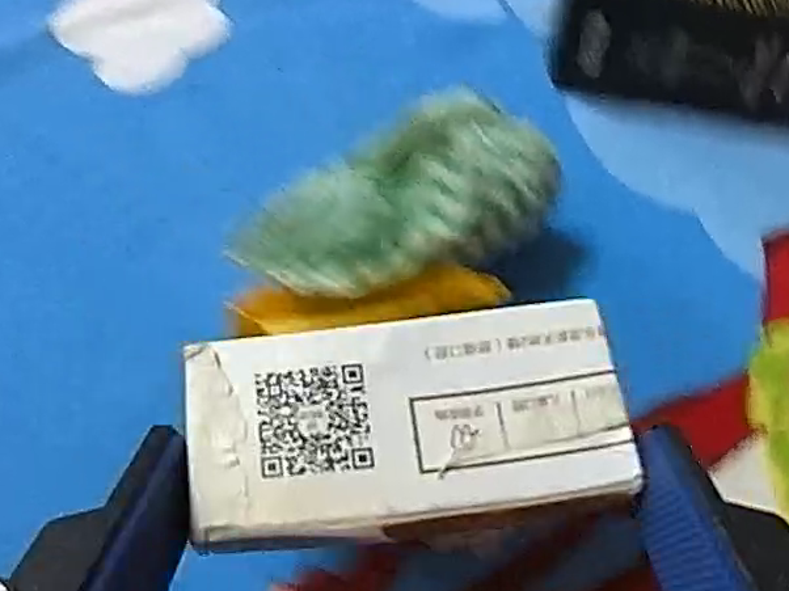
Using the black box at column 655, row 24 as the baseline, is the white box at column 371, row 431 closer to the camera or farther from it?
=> Closer.
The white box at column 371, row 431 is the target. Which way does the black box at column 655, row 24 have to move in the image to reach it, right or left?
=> Left.
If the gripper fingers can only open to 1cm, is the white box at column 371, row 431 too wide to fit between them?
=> Yes.
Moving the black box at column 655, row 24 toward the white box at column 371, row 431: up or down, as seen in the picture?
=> Down.
